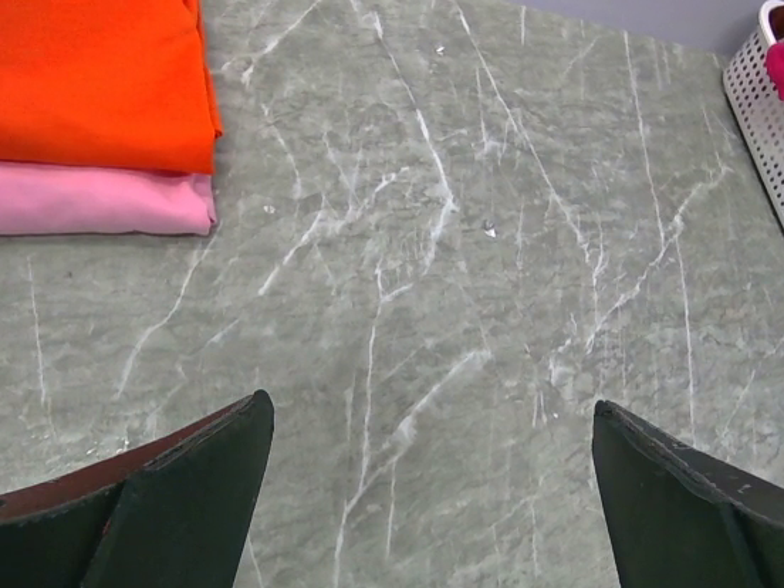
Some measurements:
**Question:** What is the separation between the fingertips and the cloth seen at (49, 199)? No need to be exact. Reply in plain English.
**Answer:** 278 mm in a straight line.

